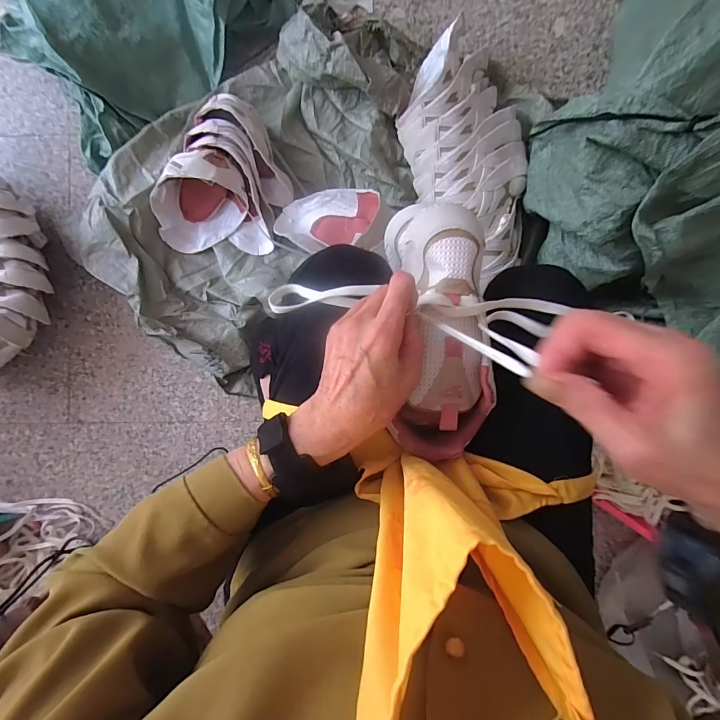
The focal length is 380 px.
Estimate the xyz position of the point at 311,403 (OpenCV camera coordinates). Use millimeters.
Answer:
(-38, 34, 299)

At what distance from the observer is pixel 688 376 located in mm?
190

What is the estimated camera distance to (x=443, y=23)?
0.72 meters

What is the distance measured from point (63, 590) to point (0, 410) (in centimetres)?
67.5

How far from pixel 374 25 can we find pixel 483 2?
0.710 ft

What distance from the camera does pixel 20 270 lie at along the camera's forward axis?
24.04 inches

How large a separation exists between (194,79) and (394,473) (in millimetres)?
785

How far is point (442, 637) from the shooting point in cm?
21.5

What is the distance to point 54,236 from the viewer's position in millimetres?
717

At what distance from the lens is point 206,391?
2.401ft

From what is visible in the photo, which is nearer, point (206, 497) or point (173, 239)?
point (206, 497)

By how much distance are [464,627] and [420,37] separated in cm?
91.1

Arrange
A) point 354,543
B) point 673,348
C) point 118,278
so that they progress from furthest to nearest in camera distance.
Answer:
1. point 118,278
2. point 354,543
3. point 673,348

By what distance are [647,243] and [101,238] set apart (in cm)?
82.5

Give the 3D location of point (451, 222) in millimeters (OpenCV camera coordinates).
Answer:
(78, -117, 328)

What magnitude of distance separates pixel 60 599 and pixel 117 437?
55.2 cm

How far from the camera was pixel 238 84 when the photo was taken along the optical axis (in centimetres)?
69.2

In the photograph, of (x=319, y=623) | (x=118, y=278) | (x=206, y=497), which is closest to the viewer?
(x=319, y=623)

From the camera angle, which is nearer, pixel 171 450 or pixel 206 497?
pixel 206 497

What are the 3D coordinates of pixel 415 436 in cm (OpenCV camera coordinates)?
(5.1, 7.0, 35.3)

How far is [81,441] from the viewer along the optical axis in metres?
0.72

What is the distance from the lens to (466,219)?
334mm
